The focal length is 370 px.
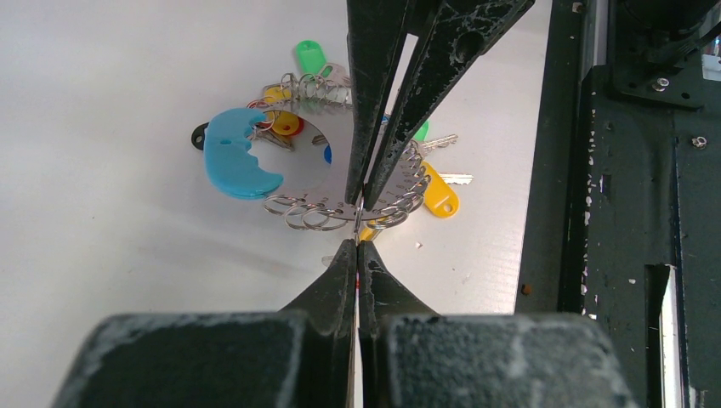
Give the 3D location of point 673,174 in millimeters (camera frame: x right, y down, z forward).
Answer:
(229, -24, 268)

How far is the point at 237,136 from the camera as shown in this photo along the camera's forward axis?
8.06 inches

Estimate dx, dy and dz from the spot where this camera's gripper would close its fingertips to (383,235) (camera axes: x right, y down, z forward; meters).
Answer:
(0.016, 0.002, 0.109)

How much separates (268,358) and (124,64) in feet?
1.27

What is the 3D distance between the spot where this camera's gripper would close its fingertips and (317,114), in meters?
0.10

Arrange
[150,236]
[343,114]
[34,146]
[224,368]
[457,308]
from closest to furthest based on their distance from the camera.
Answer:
[224,368] → [343,114] → [457,308] → [150,236] → [34,146]

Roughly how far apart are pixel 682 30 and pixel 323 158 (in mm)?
313

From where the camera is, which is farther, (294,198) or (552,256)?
(552,256)

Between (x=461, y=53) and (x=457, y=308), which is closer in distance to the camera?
(x=461, y=53)

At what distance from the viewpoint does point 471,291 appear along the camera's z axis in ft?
0.79

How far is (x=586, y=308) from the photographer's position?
0.23 metres

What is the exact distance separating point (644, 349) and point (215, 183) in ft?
0.88

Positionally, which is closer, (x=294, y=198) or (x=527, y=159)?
(x=294, y=198)

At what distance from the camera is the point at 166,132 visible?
0.973ft

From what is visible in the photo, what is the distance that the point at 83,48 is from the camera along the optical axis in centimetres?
33.6

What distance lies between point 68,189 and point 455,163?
0.30 m

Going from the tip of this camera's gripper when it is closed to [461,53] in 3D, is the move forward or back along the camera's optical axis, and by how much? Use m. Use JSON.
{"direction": "back", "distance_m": 0.042}

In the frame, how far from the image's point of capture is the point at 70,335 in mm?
236

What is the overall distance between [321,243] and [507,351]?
23.0 cm

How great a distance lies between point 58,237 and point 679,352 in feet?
1.38

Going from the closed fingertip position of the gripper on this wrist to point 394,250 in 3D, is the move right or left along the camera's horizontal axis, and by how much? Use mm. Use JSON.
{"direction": "right", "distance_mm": 23}

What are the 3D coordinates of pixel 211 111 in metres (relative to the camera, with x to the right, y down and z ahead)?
(-0.127, -0.079, 0.304)

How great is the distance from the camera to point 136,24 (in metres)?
0.35

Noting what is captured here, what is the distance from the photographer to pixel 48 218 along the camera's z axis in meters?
0.27

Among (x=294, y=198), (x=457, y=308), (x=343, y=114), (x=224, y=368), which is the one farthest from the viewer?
(x=457, y=308)

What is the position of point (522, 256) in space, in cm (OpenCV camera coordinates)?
(11.4, 3.5, 26.2)

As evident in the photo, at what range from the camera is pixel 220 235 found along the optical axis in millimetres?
261
